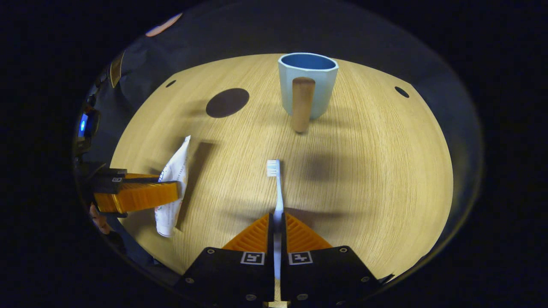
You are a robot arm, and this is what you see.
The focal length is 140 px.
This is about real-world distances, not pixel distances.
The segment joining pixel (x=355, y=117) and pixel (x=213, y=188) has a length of 0.234 metres.
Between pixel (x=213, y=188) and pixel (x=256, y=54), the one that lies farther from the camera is pixel (x=256, y=54).
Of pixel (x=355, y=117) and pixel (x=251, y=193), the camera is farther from pixel (x=355, y=117).
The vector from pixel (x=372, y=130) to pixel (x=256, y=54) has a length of 0.451 metres.
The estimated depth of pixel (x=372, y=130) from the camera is 0.167 metres.
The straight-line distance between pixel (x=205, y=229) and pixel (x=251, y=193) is 0.083 metres.
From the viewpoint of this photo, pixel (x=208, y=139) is 0.188 metres away.
